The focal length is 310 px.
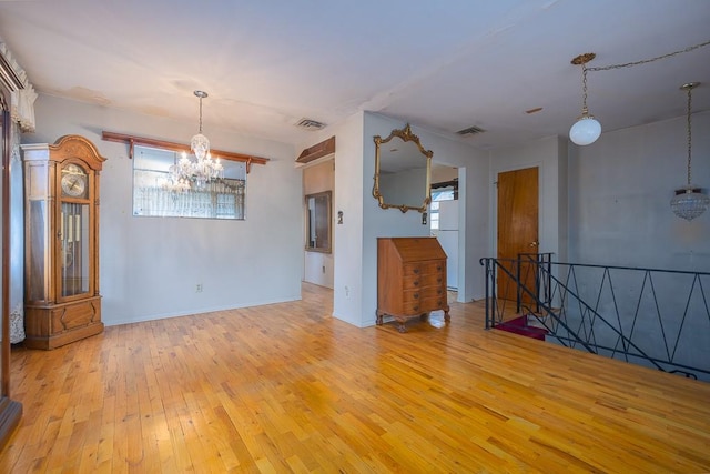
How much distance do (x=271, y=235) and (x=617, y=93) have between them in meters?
4.70

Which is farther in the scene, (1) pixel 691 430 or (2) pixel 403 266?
(2) pixel 403 266

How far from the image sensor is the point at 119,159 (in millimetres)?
3842

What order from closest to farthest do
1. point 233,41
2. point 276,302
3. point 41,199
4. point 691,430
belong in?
point 691,430 → point 233,41 → point 41,199 → point 276,302

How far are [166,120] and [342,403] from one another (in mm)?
4083

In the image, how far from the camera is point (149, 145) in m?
3.99

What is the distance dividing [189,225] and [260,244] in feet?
3.38

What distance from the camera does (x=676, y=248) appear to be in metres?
4.05

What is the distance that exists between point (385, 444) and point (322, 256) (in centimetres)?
529

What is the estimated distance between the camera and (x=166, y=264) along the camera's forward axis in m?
4.16

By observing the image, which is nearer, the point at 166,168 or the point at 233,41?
the point at 233,41

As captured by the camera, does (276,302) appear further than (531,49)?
Yes

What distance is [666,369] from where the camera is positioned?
4168mm

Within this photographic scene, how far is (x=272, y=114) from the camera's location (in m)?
3.92

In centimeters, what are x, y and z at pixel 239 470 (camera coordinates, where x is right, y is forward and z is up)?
(-57, 153, -114)

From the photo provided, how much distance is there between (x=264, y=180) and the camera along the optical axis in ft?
16.2

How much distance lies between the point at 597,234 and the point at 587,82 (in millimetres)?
2595

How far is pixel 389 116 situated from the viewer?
401 cm

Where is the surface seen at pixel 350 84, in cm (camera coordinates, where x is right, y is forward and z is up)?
(-5, 316, 153)

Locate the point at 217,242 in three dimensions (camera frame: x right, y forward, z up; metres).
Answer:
(-1.98, 4.54, -0.08)

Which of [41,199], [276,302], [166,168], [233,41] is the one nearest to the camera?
[233,41]

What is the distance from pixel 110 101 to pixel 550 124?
551 centimetres

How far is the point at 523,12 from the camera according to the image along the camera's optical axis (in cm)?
212
